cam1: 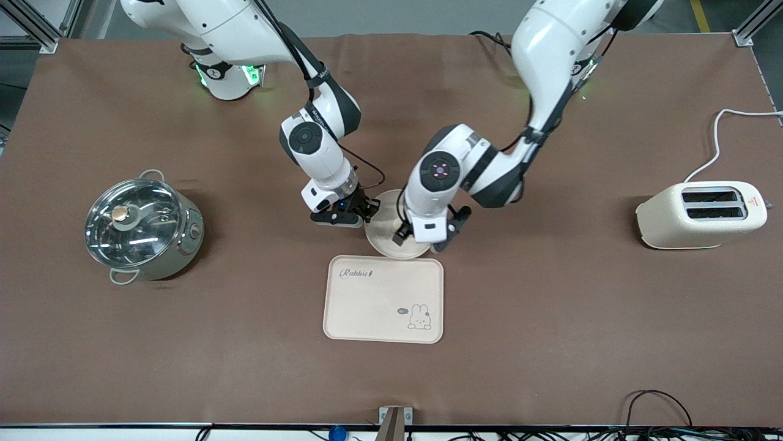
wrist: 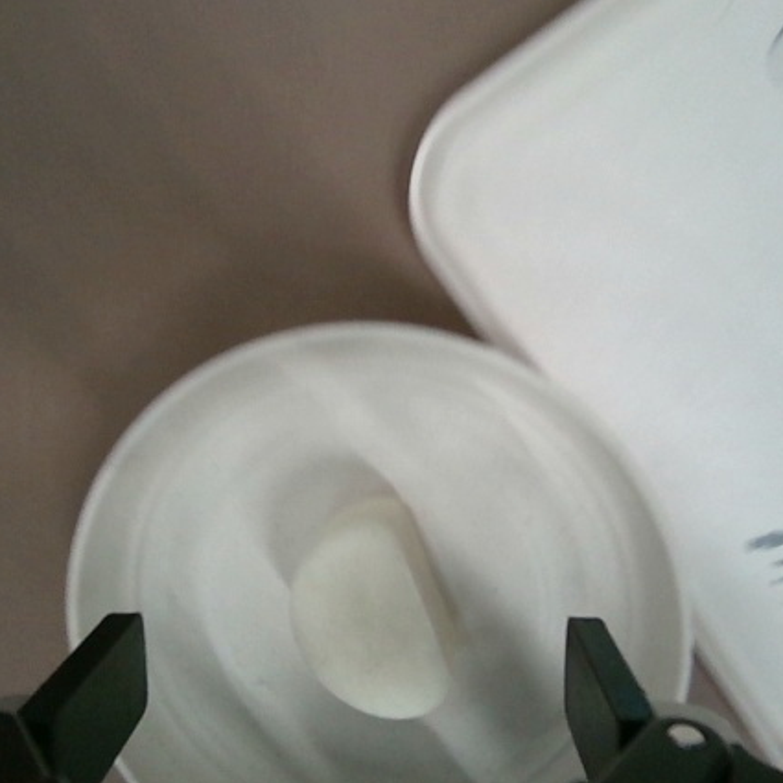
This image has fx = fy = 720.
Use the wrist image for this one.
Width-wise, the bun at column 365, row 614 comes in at 5.1 centimeters.
